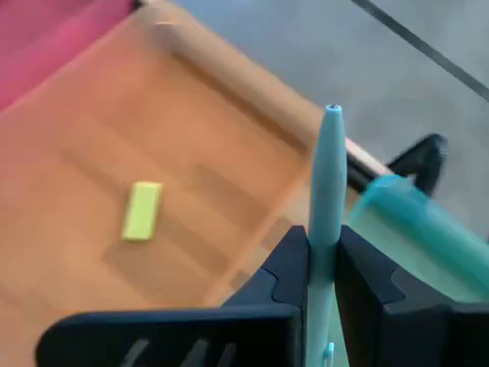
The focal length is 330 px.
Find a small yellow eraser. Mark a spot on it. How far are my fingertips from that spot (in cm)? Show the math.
Where the fingertips would meet: pixel (324, 240), depth ≈ 10.9 cm
Small yellow eraser: pixel (146, 190), depth ≈ 27.4 cm
Ahead = object depth − fingertip depth = 27.4 − 10.9 = 16.5 cm
Right of the fingertips ≈ -13.2 cm
Down from the fingertips ≈ -1.4 cm
Total distance = √(ahead² + right² + down²) = √(16.5² + (-13.2)² + (-1.4)²) = 21.2 cm
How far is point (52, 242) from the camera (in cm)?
25.2
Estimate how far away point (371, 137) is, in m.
1.388
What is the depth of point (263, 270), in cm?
7.4
